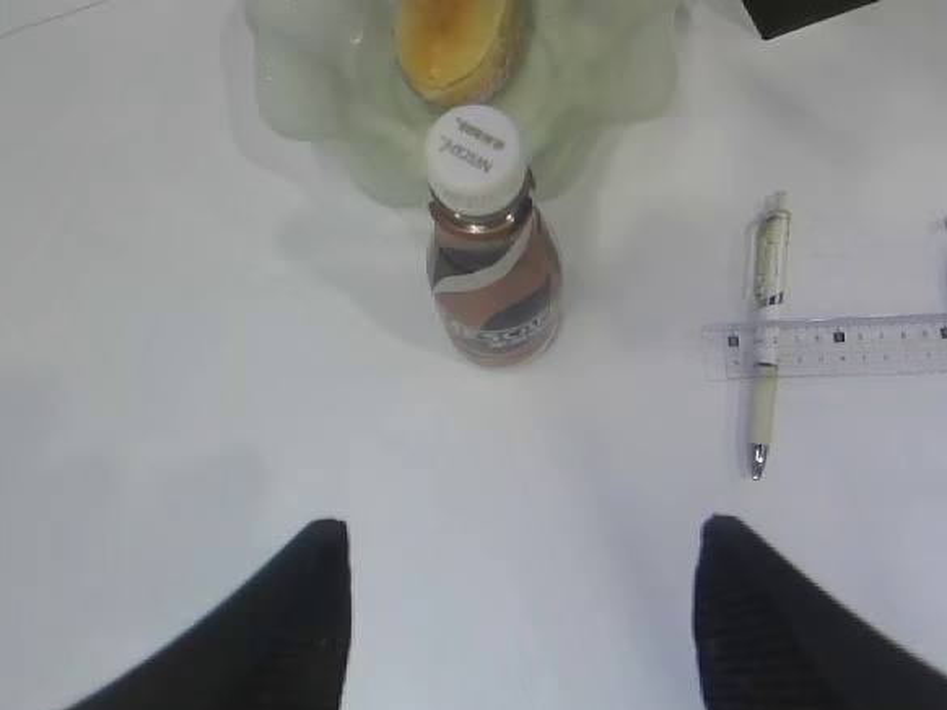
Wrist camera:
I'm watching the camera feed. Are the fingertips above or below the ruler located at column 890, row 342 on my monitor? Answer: below
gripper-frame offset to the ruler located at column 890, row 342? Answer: right: 18.2 cm, down: 5.8 cm, forward: 26.9 cm
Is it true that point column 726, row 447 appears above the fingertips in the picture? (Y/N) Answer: Y
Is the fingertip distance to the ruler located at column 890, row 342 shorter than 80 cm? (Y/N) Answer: Y
